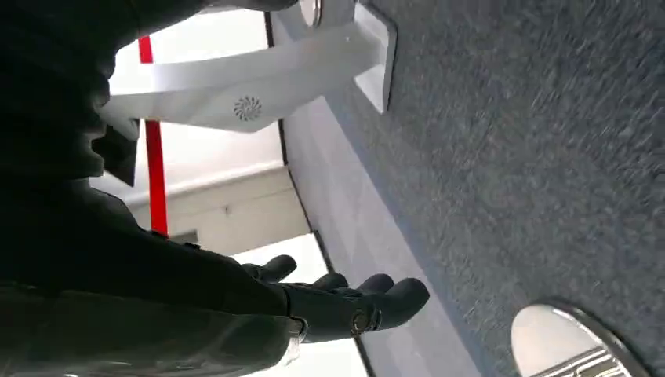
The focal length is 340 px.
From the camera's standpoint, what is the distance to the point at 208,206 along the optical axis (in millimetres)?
4199

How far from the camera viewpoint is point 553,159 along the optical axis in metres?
0.661

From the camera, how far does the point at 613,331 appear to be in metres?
0.643

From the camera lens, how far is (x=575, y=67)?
0.567m

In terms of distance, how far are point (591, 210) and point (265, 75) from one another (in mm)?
931

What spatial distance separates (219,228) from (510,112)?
3804 millimetres

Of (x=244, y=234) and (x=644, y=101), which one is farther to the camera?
(x=244, y=234)

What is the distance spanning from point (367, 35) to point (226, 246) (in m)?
3.278

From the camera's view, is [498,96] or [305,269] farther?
[305,269]

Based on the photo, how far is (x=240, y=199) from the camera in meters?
4.261

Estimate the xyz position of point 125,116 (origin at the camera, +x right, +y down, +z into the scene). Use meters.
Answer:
(-0.623, -0.223, 1.010)

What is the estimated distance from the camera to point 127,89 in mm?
989

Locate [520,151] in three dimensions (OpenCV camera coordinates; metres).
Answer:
(0.407, -0.085, 0.733)

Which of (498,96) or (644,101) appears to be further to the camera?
(498,96)

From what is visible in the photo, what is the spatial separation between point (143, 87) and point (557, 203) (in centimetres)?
111.8

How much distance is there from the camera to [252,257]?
139.03 inches

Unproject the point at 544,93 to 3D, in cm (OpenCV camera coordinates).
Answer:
(39.9, -18.3, 63.5)

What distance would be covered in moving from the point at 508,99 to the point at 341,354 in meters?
2.686

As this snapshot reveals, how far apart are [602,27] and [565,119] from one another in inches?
6.22

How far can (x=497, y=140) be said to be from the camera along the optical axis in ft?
2.583

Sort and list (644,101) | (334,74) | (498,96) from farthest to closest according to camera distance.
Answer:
1. (334,74)
2. (498,96)
3. (644,101)

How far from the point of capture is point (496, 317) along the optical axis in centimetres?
100.0

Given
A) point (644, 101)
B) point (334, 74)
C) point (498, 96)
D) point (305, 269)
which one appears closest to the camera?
point (644, 101)
